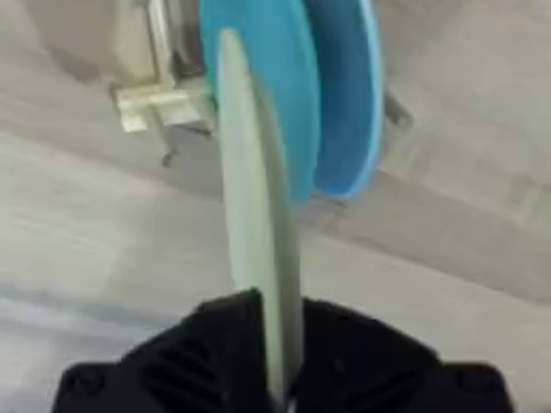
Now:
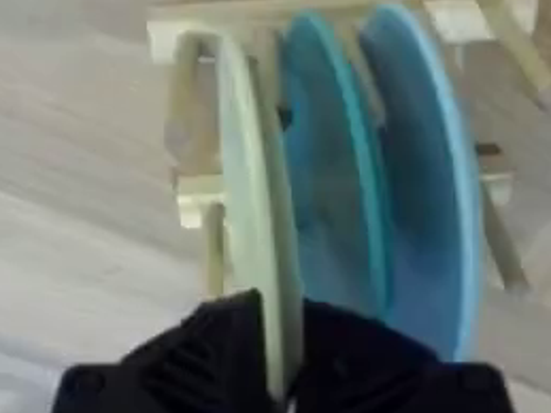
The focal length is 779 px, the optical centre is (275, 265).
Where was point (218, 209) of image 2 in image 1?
[155, 112]
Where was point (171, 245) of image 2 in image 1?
[111, 158]
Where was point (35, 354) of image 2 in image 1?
out of view
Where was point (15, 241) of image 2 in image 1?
out of view
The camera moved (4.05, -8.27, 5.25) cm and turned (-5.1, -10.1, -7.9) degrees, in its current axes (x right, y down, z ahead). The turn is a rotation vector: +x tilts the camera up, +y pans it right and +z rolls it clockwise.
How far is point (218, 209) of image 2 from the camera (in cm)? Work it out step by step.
In image 1: (155, 112)
Lens distortion: small
Corrected for the turn = (155, 112) rotated by (5.1, 10.1, 7.9) degrees = (319, 34)
Shift in y = 34 - 209 = -175 px
Pixels from centre = 34 - 265 = -231 px
Depth = (focal length · move down - pixels from centre · move ahead) / shift = (779 · (-8.27) - (-231) · 5.25) / (-175) = (-6442.33 - (-1212.75)) / (-175) = -5229.58 / (-175) = 29.9 cm
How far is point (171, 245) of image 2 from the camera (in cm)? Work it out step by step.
In image 1: (111, 158)
Lens distortion: small
Corrected for the turn = (111, 158) rotated by (5.1, 10.1, 7.9) degrees = (270, 77)
Shift in y = 77 - 245 = -168 px
Pixels from centre = 77 - 265 = -188 px
Depth = (focal length · move down - pixels from centre · move ahead) / shift = (779 · (-8.27) - (-188) · 5.25) / (-168) = (-6442.33 - (-987)) / (-168) = -5455.33 / (-168) = 32.5 cm
